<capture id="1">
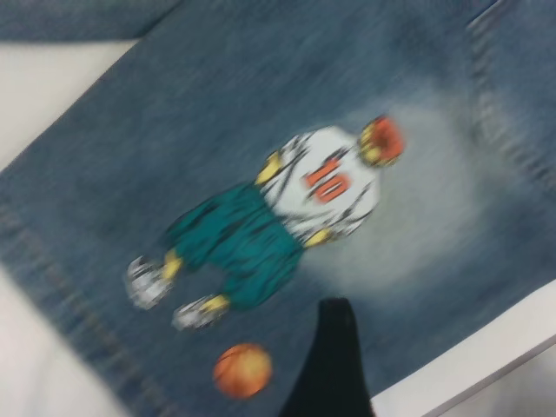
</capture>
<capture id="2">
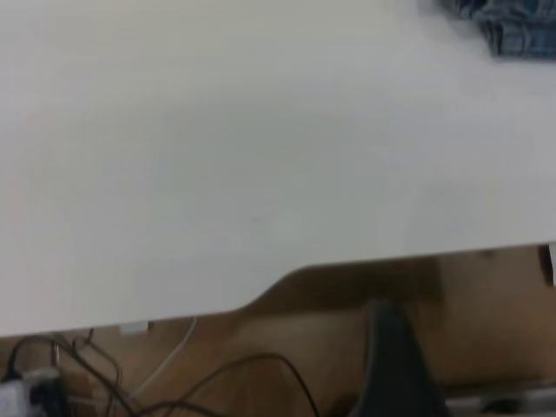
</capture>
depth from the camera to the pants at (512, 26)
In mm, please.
About 399 millimetres.
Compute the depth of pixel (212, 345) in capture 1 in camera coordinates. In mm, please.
Around 277 millimetres.
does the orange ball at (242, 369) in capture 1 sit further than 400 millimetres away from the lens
No
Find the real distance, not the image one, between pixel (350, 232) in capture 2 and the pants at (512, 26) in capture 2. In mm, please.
Best guess: 195 millimetres.
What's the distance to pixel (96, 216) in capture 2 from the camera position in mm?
The depth is 418 millimetres.
